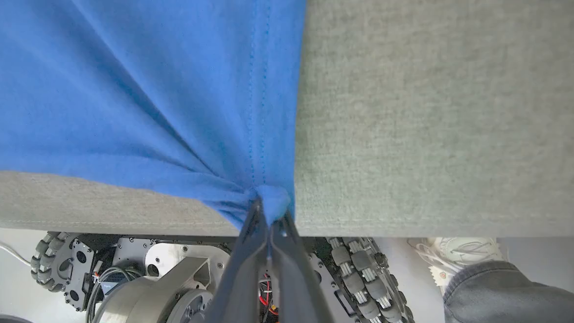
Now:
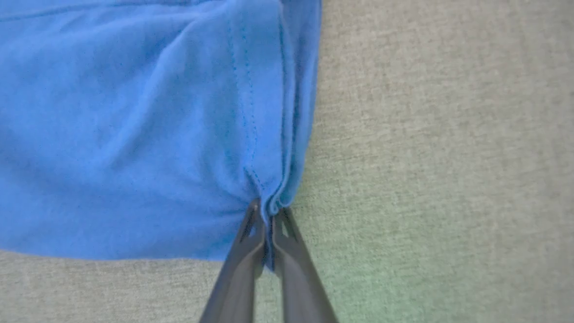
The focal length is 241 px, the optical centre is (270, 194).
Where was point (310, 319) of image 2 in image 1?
on the gripper
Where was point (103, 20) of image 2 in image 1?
out of view
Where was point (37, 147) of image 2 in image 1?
out of view
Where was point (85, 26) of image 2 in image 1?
out of view
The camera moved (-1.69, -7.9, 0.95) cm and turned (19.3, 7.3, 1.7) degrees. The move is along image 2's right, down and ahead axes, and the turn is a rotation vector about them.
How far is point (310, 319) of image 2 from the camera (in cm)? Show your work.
Match in image 1: it moves with the camera, so can't triangulate
Depth by eye ≈ 5.6 cm
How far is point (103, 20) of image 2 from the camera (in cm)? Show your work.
Match in image 1: out of view, so can't triangulate
Depth by eye ≈ 9.8 cm
